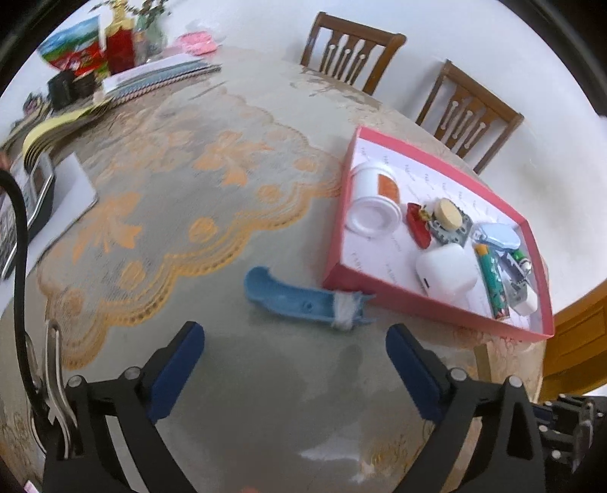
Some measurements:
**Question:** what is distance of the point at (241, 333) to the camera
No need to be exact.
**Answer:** about 124 mm

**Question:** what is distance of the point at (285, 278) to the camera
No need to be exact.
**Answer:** about 145 mm

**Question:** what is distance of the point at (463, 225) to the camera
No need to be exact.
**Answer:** about 191 mm

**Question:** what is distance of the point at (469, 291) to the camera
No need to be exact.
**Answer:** about 161 mm

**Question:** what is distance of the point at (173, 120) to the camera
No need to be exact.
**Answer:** about 223 mm

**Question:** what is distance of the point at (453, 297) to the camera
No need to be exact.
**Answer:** about 137 mm

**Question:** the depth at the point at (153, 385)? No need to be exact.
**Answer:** about 61 mm

